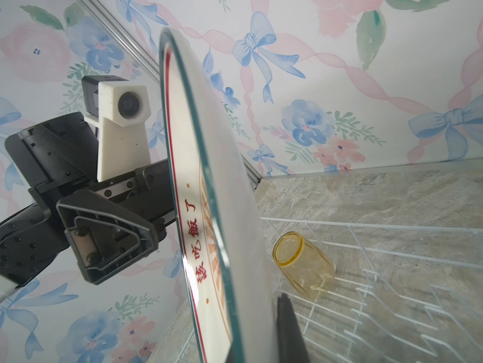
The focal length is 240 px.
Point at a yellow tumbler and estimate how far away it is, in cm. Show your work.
Position in the image: (302, 265)
Endpoints: (286, 280), (319, 248)
Apparent size = √((319 - 286)² + (280 - 248)²) = 46 px
Real size ≈ 7.2 cm
Distance from the camera = focal length · real size / apparent size = 240 · 7.2 / 46 = 37.6 cm
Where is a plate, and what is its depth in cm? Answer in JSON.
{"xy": [194, 229], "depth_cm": 19.5}
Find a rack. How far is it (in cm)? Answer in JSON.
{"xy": [421, 231], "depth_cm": 38.8}
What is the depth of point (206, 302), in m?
0.183
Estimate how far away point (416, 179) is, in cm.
45.7
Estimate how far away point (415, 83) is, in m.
0.392
